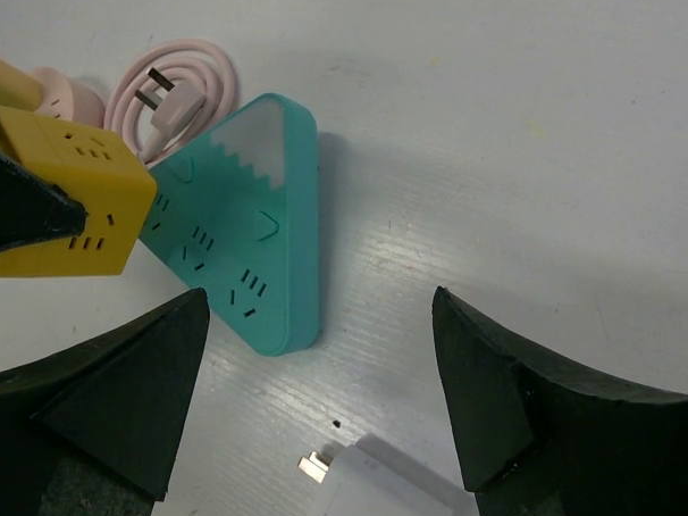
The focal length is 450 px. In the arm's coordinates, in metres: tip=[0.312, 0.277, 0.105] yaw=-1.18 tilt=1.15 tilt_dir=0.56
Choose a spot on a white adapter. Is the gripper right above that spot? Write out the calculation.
White adapter: pixel (361, 489)
Going straight down, the gripper lands at: (390, 320)
Gap right in the image ~ -0.008 m
Gap up in the image ~ -0.075 m
Image right, in the arm's axes = (cos(yaw), sin(yaw)) = (cos(-1.18), sin(-1.18)) = (0.381, -0.925)
Image up, in the arm's axes = (-sin(yaw), cos(yaw)) = (0.925, 0.381)
Move = gap right * image right + gap up * image up = -0.008 * (0.381, -0.925) + (-0.075) * (0.925, 0.381) = (-0.072, -0.021) m
Target = tip + move = (0.312, 0.277) + (-0.072, -0.021) = (0.240, 0.256) m
Length of the move = sqrt((-0.072)**2 + (-0.021)**2) = 0.075 m
Lined up (within 0.02 m)? 0.075 >= 0.02, so no
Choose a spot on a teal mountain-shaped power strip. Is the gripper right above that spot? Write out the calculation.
Teal mountain-shaped power strip: pixel (232, 218)
Going straight down, the gripper lands at: (390, 320)
Gap right in the image ~ -0.074 m
Gap up in the image ~ 0.052 m
Image right, in the arm's axes = (cos(yaw), sin(yaw)) = (cos(-1.18), sin(-1.18)) = (0.381, -0.925)
Image up, in the arm's axes = (-sin(yaw), cos(yaw)) = (0.925, 0.381)
Move = gap right * image right + gap up * image up = -0.074 * (0.381, -0.925) + 0.052 * (0.925, 0.381) = (0.020, 0.088) m
Target = tip + move = (0.312, 0.277) + (0.020, 0.088) = (0.332, 0.365) m
Length of the move = sqrt(0.020**2 + 0.088**2) = 0.090 m
Lined up (within 0.02 m)? 0.090 >= 0.02, so no
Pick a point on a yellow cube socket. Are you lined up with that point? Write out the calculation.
Yellow cube socket: pixel (83, 159)
Going straight down, the gripper lands at: (390, 320)
Gap right in the image ~ -0.113 m
Gap up in the image ~ 0.067 m
Image right, in the arm's axes = (cos(yaw), sin(yaw)) = (cos(-1.18), sin(-1.18)) = (0.381, -0.925)
Image up, in the arm's axes = (-sin(yaw), cos(yaw)) = (0.925, 0.381)
Move = gap right * image right + gap up * image up = -0.113 * (0.381, -0.925) + 0.067 * (0.925, 0.381) = (0.019, 0.130) m
Target = tip + move = (0.312, 0.277) + (0.019, 0.130) = (0.331, 0.407) m
Length of the move = sqrt(0.019**2 + 0.130**2) = 0.131 m
Lined up (within 0.02 m)? 0.131 >= 0.02, so no
